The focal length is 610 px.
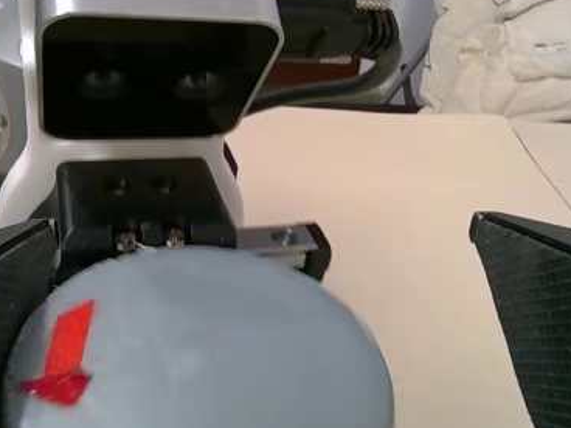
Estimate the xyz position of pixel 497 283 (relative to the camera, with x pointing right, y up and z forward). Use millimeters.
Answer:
(32, -10, 99)

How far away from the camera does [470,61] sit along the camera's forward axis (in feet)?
3.83

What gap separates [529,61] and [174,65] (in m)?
1.08

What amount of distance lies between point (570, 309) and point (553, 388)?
0.01m

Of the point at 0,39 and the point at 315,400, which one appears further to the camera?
the point at 0,39

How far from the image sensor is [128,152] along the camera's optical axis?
0.14 m

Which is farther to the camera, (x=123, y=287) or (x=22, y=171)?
(x=22, y=171)

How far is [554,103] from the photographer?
1159mm

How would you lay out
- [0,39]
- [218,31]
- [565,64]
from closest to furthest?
[218,31], [0,39], [565,64]

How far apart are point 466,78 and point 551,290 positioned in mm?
1152

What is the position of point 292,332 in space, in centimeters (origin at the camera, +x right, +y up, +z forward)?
(0.1, -1.5, 7.9)

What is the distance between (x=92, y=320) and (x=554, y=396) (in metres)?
0.06

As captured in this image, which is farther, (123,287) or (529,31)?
(529,31)

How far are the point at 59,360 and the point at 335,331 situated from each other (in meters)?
0.04

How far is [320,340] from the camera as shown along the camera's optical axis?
7.9 cm

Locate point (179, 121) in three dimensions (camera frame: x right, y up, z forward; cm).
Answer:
(-2.4, 2.1, 13.5)

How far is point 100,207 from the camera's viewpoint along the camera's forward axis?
0.13 m

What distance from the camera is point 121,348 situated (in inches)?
2.86

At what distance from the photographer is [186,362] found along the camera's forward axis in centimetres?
7.2

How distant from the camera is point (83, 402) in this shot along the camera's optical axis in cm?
6.7

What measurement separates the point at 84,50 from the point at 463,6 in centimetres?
127.9

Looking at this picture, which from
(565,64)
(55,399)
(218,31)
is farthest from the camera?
(565,64)

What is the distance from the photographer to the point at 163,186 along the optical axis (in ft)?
0.45
